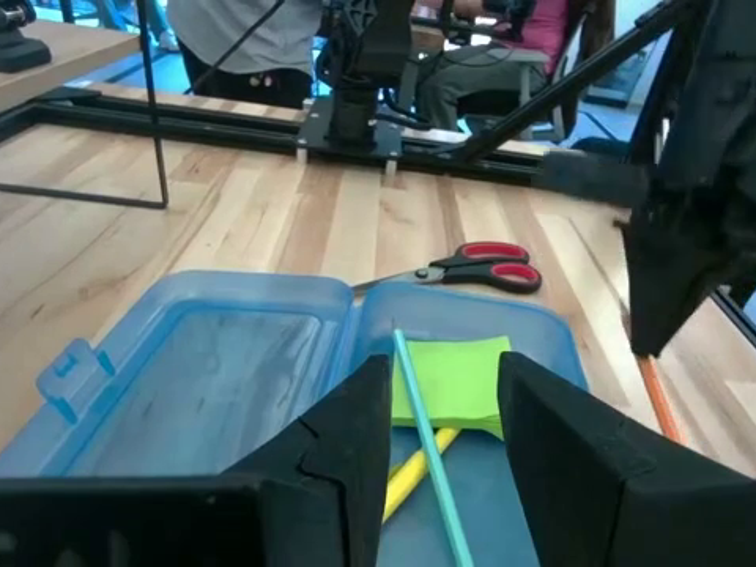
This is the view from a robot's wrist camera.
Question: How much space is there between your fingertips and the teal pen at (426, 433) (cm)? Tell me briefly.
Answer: Approximately 17.2 cm.

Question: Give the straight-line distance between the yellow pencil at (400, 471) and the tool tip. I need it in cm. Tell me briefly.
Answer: My estimate: 16.7 cm.

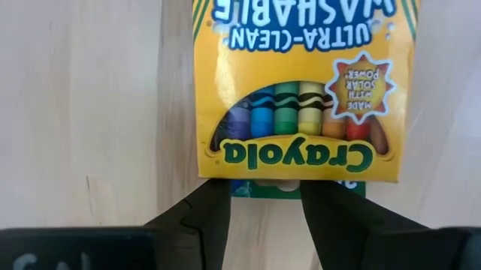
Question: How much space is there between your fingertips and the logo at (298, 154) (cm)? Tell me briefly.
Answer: Approximately 3.2 cm.

